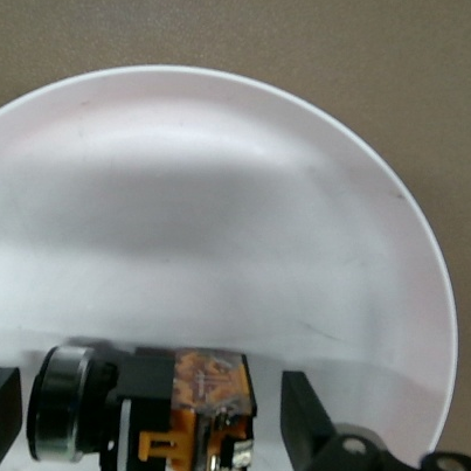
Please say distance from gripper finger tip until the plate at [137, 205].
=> About 6.6 centimetres
